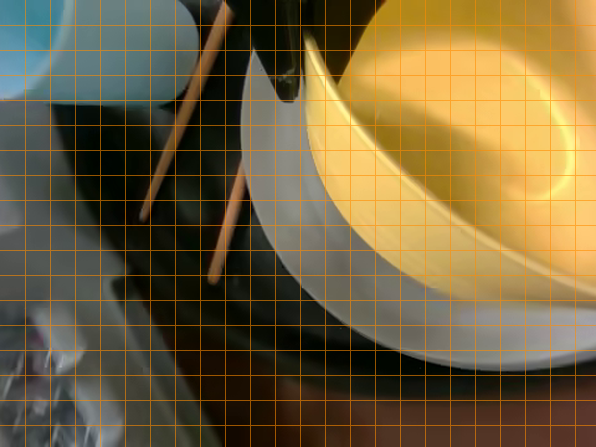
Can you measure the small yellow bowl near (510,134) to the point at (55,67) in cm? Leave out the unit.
15.7
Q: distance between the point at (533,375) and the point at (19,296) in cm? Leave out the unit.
22.0
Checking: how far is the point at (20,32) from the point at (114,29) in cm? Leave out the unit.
5.9
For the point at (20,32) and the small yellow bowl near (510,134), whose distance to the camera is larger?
point at (20,32)
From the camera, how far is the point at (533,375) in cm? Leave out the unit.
15.4
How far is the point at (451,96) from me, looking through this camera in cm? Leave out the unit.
13.2
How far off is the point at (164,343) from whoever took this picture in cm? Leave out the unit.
23.9
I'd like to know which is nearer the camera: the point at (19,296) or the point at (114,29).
point at (114,29)
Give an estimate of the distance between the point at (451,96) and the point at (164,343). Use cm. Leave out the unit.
20.2
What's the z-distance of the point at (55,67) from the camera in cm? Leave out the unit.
14.0
